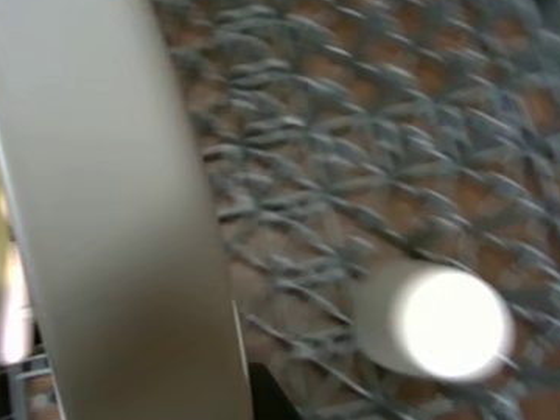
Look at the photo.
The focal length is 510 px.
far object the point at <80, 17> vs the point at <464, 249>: The point at <464, 249>.
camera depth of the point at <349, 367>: 377 millimetres.
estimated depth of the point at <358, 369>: 377 millimetres.
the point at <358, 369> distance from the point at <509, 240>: 150 millimetres.
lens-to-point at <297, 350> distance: 377 millimetres.
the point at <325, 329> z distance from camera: 383 millimetres.
